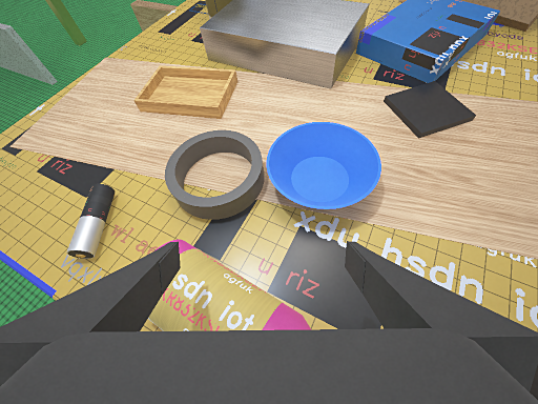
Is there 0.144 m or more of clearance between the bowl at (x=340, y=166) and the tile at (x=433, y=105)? no
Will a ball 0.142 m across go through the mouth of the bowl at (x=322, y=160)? no
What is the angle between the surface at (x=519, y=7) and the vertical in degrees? approximately 46°
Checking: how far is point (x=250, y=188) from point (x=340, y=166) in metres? approximately 0.098 m
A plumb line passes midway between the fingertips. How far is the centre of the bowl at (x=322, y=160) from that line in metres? approximately 0.118 m
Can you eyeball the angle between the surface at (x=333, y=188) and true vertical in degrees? approximately 90°
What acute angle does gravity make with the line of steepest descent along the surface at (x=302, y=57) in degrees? approximately 0°
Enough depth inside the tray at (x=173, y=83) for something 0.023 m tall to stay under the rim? no
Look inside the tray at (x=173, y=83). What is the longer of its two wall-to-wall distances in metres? approximately 0.106 m
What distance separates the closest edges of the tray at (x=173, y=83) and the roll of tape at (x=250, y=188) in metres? approximately 0.046 m
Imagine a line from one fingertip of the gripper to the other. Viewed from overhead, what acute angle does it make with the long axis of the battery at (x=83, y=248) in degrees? approximately 88°
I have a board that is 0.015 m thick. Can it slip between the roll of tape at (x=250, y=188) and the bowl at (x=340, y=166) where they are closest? no
